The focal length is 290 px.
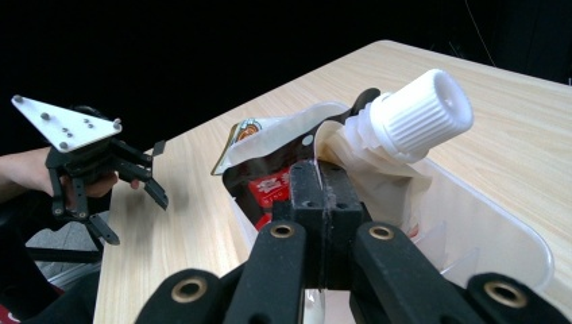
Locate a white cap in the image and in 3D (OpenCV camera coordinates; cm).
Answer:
[417, 115], at (3.7, -1.3, 8.3)

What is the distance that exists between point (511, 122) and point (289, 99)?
0.332 meters

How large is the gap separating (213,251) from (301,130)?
163 mm

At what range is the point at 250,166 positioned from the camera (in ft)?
0.593

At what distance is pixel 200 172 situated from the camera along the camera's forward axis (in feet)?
1.465

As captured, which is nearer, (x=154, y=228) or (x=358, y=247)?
(x=358, y=247)

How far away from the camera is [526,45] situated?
1.050 meters

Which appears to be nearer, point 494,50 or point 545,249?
point 545,249

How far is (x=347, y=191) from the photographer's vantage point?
0.284 feet

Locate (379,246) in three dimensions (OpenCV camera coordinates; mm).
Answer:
(21, 19, 65)

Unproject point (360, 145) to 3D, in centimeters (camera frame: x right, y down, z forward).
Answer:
(2.5, -0.6, 9.9)

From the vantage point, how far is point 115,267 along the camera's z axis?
1.134 feet

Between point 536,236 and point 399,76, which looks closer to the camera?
point 536,236

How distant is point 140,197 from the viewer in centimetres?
44.0

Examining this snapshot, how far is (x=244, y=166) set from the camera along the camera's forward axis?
0.589 feet

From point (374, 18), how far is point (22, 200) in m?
1.169

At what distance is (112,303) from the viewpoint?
1.011ft

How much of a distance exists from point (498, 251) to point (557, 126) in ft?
0.771
